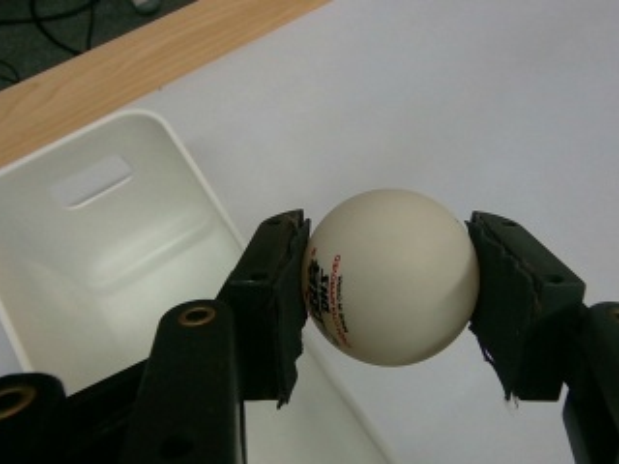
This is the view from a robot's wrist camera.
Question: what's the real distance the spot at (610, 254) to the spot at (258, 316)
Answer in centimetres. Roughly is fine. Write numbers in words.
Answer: Twenty-eight centimetres

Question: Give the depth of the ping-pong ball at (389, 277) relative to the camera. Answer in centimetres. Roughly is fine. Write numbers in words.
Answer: Seven centimetres

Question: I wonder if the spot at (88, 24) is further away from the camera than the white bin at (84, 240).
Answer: Yep

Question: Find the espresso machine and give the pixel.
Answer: Not in frame

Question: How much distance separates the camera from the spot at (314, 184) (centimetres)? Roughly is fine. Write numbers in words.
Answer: Thirty centimetres

